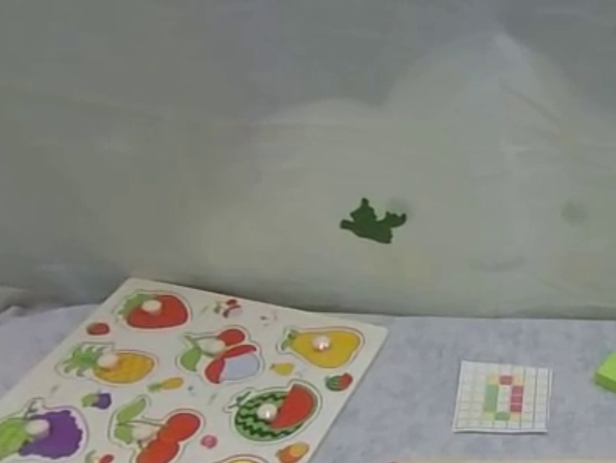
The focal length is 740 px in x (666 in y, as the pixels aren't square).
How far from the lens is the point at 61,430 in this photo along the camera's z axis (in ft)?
1.921

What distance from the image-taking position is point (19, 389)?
628 mm

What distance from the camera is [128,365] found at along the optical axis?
0.628 meters

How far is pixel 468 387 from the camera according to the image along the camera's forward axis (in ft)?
1.807

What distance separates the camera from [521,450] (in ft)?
1.622

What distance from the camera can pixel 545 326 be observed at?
58.7cm
